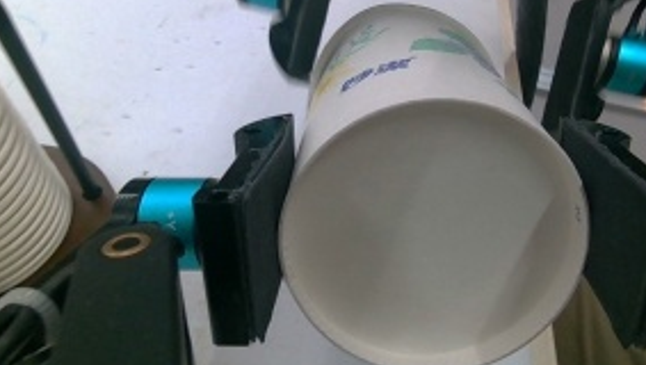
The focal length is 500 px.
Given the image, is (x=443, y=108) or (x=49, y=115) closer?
(x=443, y=108)

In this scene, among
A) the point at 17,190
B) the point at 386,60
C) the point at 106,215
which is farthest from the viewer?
the point at 106,215

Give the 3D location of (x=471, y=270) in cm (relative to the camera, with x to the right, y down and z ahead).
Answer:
(2.6, 1.5, 8.4)

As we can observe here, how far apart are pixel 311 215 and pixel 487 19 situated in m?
0.330

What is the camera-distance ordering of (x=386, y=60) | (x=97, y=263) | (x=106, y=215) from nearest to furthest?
(x=97, y=263) → (x=386, y=60) → (x=106, y=215)

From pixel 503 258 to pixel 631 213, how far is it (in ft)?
0.071

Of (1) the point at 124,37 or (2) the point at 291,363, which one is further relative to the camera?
(1) the point at 124,37

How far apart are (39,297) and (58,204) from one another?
176mm

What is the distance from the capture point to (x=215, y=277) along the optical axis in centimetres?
8.1

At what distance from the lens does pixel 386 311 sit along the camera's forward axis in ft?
0.291

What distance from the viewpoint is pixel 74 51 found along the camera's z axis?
33.0 centimetres

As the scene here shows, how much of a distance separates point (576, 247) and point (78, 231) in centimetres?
22.0

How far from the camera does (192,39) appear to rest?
338 mm

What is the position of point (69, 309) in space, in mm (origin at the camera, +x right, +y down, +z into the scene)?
(-29, 14, 61)

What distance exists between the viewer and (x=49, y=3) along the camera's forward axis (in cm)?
36.0

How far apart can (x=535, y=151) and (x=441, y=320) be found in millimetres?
35

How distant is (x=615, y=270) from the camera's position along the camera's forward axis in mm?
78

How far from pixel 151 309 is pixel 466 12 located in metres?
0.361

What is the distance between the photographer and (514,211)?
0.080 metres

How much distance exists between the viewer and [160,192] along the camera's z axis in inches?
3.36

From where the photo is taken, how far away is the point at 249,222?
0.079m

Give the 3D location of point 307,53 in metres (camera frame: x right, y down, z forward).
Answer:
(-0.004, -0.036, 0.137)
